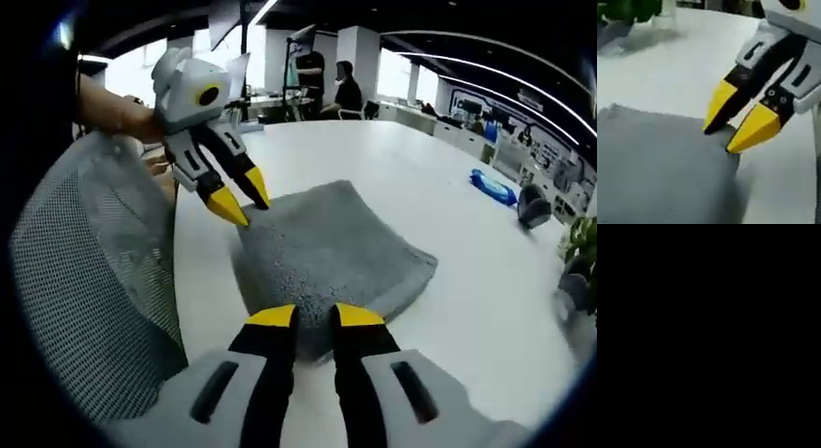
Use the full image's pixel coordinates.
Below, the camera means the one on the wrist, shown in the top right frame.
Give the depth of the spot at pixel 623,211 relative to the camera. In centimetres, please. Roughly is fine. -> 13
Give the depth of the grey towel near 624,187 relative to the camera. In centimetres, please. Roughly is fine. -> 14
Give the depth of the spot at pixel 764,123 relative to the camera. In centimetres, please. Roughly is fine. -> 18
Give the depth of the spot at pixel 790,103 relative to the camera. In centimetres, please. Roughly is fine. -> 18
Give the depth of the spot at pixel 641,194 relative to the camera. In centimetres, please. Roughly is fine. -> 14
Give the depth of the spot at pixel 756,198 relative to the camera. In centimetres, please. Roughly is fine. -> 22
